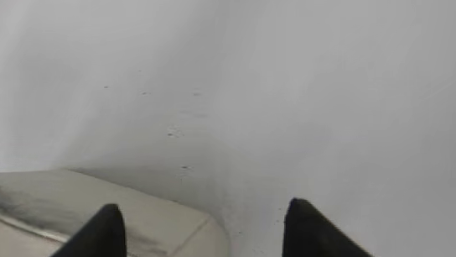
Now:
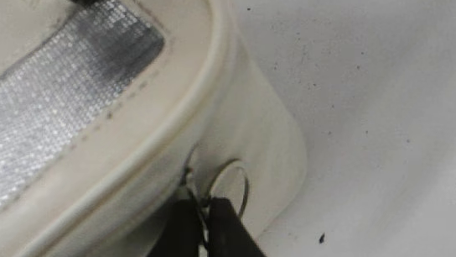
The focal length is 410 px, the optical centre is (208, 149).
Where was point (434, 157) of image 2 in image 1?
out of view
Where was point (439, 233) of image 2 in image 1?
out of view
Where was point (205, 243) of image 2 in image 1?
on the gripper
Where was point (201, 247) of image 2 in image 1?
on the gripper
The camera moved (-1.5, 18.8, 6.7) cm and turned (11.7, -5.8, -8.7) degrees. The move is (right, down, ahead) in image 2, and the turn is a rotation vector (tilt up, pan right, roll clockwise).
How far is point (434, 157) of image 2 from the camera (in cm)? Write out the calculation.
Match in image 1: out of view, so can't triangulate
Depth by eye ≈ 18.0 cm
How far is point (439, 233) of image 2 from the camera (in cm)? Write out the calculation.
Match in image 1: out of view, so can't triangulate
Depth by eye ≈ 17.2 cm
